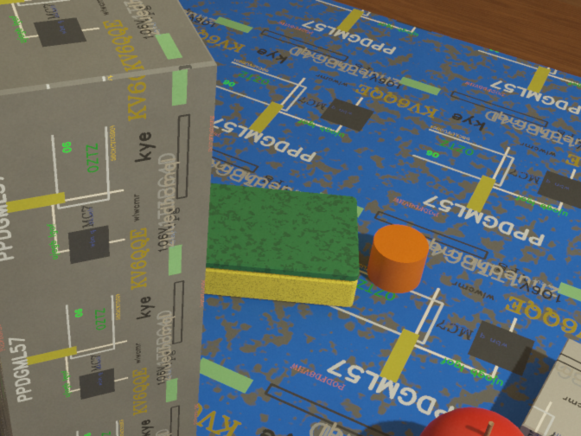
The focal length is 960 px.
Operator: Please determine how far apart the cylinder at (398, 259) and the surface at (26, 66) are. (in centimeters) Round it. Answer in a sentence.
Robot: The vector from the cylinder at (398, 259) to the surface at (26, 66) has a length of 41 cm.
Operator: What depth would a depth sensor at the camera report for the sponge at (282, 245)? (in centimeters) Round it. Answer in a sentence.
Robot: Judging by eye, the sponge at (282, 245) is 58 cm from the camera.
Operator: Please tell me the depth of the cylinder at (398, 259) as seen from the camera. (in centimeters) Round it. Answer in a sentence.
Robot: From the lens, the cylinder at (398, 259) is about 59 cm away.
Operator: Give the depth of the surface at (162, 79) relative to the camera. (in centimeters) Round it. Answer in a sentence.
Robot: The depth at the surface at (162, 79) is 21 cm.
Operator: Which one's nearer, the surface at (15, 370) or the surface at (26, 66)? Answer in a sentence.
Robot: The nearer to the camera, of the surface at (15, 370) and the surface at (26, 66), is the surface at (26, 66).
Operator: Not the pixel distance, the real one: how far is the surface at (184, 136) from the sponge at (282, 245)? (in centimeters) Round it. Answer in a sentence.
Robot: The direct distance between the surface at (184, 136) and the sponge at (282, 245) works out to 36 cm.
